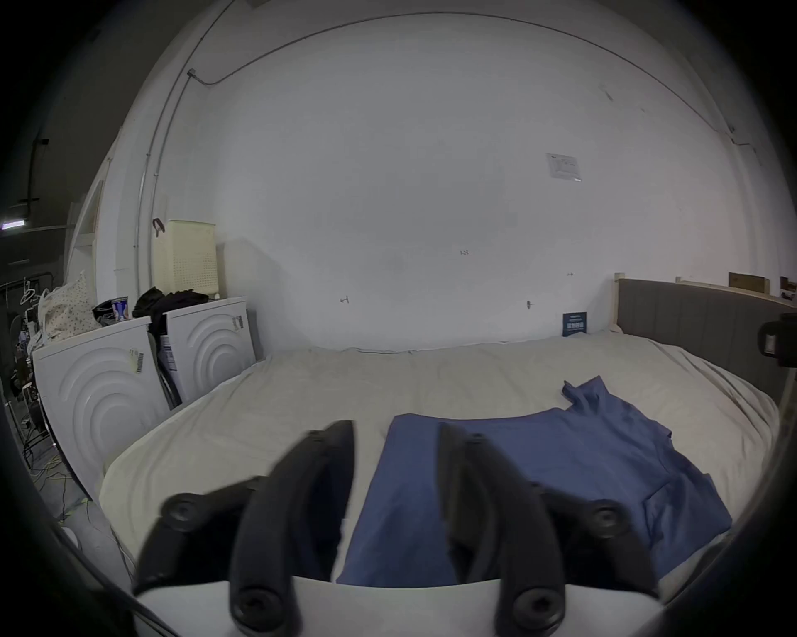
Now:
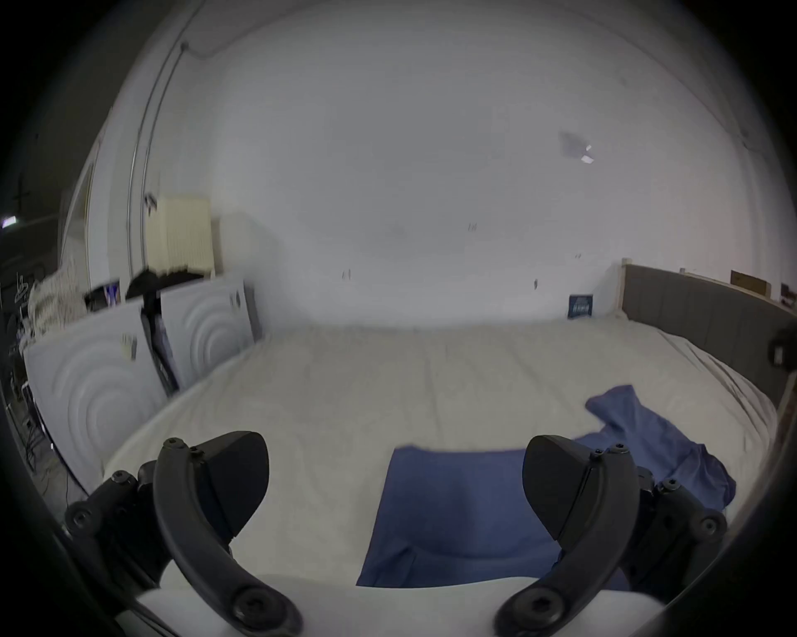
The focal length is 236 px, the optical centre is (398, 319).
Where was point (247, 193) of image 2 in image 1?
[250, 220]
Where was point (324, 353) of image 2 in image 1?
[321, 374]
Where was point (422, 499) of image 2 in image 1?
[403, 504]
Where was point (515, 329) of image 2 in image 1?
[507, 348]
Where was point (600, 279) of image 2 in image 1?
[593, 296]
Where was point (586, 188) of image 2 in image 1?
[575, 206]
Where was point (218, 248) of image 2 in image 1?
[222, 271]
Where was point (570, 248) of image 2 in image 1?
[561, 266]
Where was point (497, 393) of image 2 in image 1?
[483, 409]
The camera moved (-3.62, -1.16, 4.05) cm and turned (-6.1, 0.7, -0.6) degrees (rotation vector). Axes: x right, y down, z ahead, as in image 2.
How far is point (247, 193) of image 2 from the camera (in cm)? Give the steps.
In image 1: (250, 220)
Lens distortion: too large to triangulate
Estimated depth ≈ 110.9 cm
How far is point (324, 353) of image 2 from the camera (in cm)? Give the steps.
In image 1: (321, 374)
Lens distortion: small
With the camera's turn undone = (321, 374) rotated by (6.1, -0.7, 0.6) degrees = (319, 347)
Shift in y = 347 − 353 = -6 px, too small to triangulate
Estimated depth ≈ 83.8 cm
